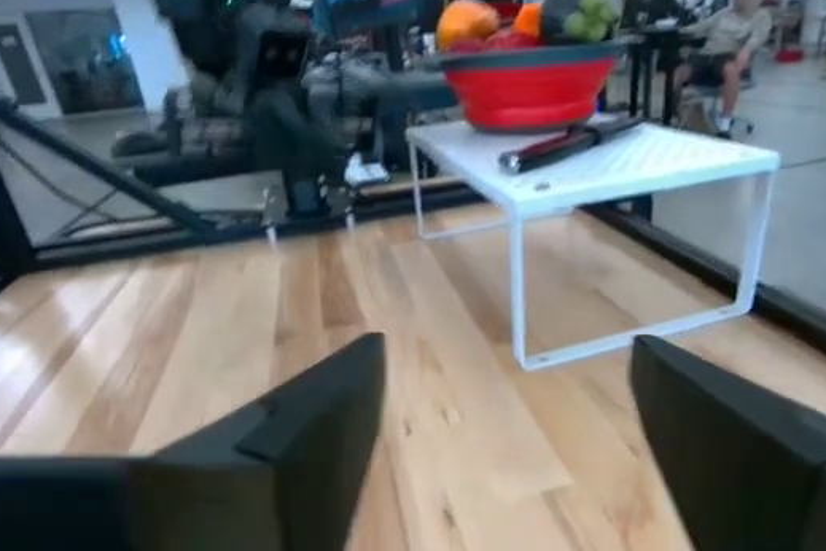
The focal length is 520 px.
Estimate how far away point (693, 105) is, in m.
3.84
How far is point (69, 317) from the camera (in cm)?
53.0
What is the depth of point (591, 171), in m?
0.37
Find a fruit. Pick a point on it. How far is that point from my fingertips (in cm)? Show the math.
Where the fingertips would meet: pixel (510, 355), depth ≈ 10.9 cm
Fruit: pixel (468, 23), depth ≈ 52.0 cm
Forward = object depth - fingertip depth = 52.0 - 10.9 = 41.1 cm
Right of the fingertips ≈ -0.2 cm
Down from the fingertips ≈ -26.4 cm
Straight-line distance = √(forward² + right² + down²) = √(41.1² + (-0.2)² + (-26.4)²) = 48.8 cm
